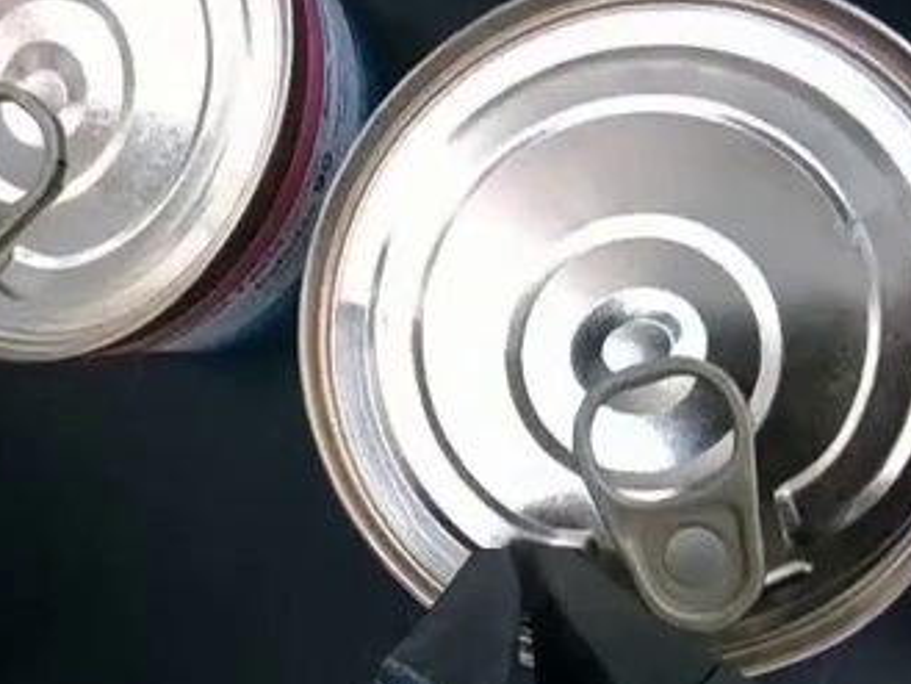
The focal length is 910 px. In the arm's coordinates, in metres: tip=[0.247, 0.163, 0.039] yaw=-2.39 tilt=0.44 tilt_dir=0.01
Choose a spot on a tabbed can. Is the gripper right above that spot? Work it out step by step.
Tabbed can: pixel (665, 314)
Where the gripper would land: (602, 542)
Offset right in the image ≈ 0.012 m
Offset up in the image ≈ 0.035 m
Image right, in the arm's axes = (cos(yaw), sin(yaw)) = (cos(-2.39), sin(-2.39)) = (-0.731, -0.683)
Image up, in the arm's axes = (-sin(yaw), cos(yaw)) = (0.683, -0.731)
Move = offset right × image right + offset up × image up = 0.012 × (-0.731, -0.683) + 0.035 × (0.683, -0.731) = (0.015, -0.034) m
Target = tip + move = (0.247, 0.163) + (0.015, -0.034) = (0.262, 0.129) m
Distance to move = √(0.015² + (-0.034)²) = 0.037 m
Lined up (within 0.02 m)? 0.037 ≥ 0.02, so no
